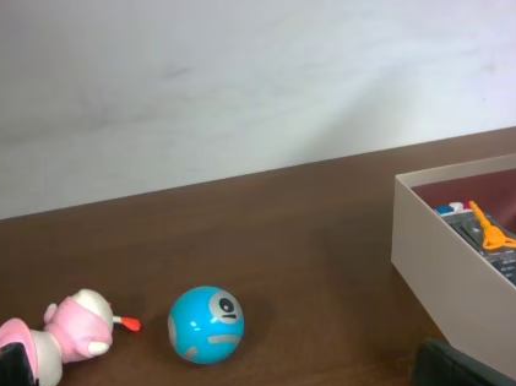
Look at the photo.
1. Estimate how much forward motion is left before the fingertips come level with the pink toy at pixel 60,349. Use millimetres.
168 millimetres
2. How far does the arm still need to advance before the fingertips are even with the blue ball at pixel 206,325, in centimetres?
15.4 centimetres
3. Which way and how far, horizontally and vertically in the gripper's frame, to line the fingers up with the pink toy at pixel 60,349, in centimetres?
13.2 centimetres left and 15.9 centimetres down
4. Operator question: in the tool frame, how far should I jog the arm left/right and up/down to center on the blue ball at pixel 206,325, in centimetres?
1.4 centimetres left and 12.1 centimetres down
